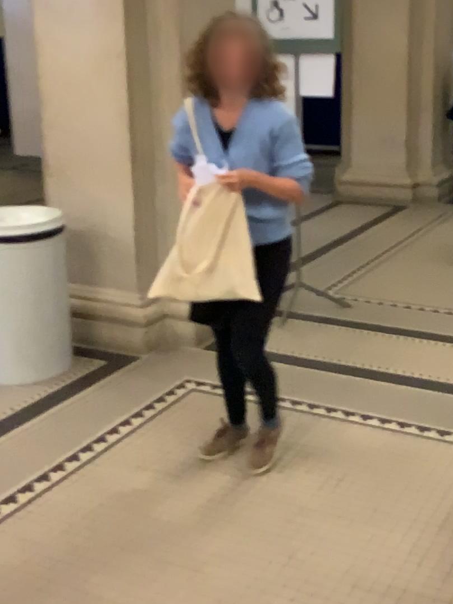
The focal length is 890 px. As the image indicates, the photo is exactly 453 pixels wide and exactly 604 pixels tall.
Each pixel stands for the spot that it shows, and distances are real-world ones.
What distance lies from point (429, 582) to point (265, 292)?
104 centimetres

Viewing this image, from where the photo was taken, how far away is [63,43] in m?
4.18

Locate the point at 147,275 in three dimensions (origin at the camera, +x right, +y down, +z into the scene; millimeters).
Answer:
(-376, -129, 4276)

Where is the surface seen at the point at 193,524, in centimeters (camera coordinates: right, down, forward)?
(-10, 70, 288)

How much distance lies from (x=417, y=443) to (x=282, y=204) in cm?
112

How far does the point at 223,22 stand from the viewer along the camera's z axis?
2744mm

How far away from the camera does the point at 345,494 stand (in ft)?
9.90

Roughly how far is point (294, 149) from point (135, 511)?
1284 mm

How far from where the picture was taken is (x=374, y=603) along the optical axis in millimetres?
2456

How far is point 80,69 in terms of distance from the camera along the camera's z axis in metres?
4.17

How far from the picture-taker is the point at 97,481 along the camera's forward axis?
10.4 feet

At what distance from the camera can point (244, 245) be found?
9.42 feet

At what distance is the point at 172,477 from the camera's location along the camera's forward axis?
3.17 meters

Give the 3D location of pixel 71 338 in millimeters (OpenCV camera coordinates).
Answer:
(-759, 176, 4454)

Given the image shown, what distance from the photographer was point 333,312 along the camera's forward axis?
185 inches
